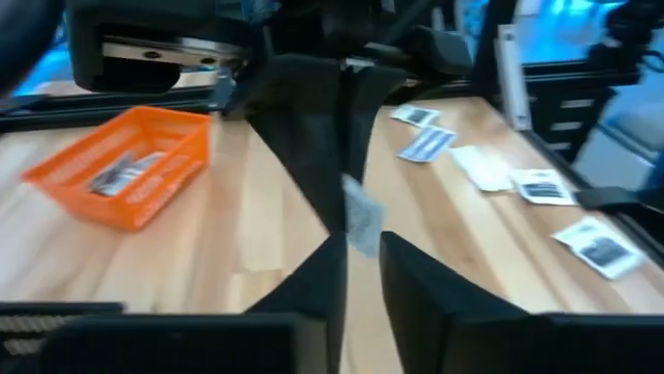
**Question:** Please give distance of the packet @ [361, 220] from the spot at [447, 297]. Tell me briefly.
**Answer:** Roughly 94 mm.

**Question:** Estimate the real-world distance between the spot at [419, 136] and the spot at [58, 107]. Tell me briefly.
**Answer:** About 569 mm.

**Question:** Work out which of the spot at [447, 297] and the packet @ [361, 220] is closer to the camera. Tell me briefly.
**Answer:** The spot at [447, 297] is nearer the lens.

